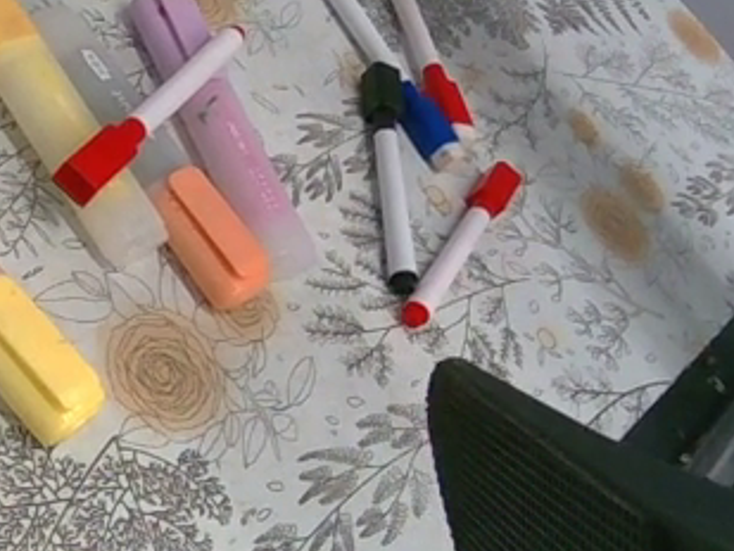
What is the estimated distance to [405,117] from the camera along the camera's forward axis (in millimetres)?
430

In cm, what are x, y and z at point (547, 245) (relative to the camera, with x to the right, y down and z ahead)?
(7.1, -1.3, 45.0)

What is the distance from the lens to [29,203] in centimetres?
29.7

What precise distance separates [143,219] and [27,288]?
42 millimetres

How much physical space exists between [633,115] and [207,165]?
0.933 ft

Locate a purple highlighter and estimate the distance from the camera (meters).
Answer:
[210,100], 0.348 meters

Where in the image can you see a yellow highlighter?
(43,112)

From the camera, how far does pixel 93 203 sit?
0.975ft

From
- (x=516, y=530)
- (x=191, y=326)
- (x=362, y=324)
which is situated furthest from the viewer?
(x=362, y=324)

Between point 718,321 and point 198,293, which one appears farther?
point 718,321

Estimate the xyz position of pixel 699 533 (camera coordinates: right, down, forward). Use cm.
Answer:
(2.5, 2.0, 8.9)

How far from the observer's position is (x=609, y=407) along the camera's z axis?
1.378 feet

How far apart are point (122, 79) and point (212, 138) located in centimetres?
3.7

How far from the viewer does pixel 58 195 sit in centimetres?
30.5

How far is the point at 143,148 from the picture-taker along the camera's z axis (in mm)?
317

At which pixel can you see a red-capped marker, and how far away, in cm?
[150, 117], 31.0 cm

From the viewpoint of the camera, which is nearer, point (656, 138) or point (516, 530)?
point (516, 530)

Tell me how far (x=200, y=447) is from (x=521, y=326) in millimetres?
161

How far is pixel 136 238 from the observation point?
0.991 feet

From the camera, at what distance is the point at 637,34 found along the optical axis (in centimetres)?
61.4
